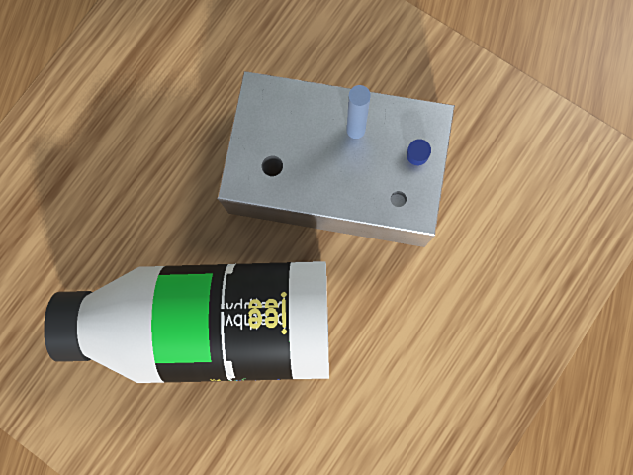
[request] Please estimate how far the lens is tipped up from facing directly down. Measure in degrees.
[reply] 10 degrees
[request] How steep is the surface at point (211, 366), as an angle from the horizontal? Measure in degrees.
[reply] 49 degrees
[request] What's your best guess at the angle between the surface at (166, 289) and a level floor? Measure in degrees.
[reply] 31 degrees
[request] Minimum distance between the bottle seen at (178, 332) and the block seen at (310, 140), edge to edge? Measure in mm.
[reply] 18 millimetres
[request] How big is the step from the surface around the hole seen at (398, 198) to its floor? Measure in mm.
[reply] 5 millimetres
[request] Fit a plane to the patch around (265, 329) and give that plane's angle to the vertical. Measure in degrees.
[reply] 80 degrees
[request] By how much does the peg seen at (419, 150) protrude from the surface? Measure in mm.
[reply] 6 millimetres
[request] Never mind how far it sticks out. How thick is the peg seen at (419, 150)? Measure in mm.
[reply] 10 millimetres
